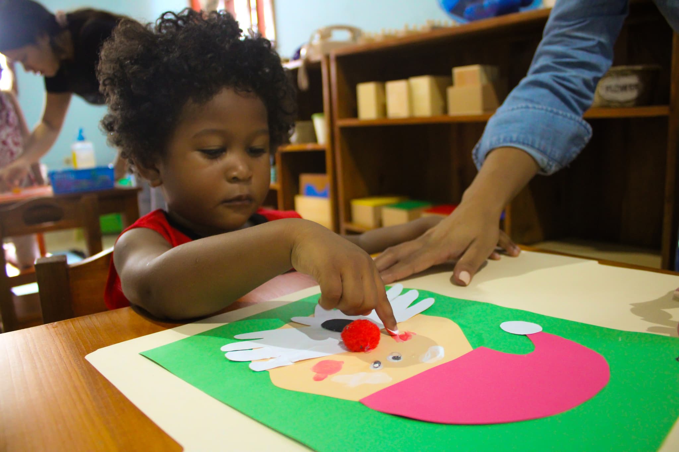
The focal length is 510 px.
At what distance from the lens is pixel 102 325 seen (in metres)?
0.59

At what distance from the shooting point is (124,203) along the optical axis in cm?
216

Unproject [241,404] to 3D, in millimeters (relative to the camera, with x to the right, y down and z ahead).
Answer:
(-73, 132, 378)

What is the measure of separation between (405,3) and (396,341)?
7.83 ft

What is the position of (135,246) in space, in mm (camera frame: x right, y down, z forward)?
(-276, 28, 692)

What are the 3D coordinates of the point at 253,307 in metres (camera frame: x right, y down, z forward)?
(-0.11, 0.10, 0.63)

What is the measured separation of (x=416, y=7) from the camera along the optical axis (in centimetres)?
247

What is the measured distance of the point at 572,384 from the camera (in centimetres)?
39

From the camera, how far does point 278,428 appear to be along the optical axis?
13.4 inches

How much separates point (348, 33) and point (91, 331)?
2901 mm

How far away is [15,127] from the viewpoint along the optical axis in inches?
109

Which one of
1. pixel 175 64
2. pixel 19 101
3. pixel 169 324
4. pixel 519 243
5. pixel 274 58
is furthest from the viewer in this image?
pixel 19 101

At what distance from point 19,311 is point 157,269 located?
66.0 inches

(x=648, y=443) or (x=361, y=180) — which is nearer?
(x=648, y=443)

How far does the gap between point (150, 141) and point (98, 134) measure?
507 centimetres

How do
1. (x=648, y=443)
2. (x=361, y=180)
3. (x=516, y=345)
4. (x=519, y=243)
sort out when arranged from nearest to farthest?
1. (x=648, y=443)
2. (x=516, y=345)
3. (x=519, y=243)
4. (x=361, y=180)

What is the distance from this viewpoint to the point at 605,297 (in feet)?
1.96

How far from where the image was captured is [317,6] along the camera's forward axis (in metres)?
3.26

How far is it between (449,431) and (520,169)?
614mm

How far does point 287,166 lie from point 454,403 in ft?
7.57

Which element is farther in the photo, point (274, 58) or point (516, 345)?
point (274, 58)

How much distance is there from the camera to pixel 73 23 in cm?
181

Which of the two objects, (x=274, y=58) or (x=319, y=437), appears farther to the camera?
(x=274, y=58)
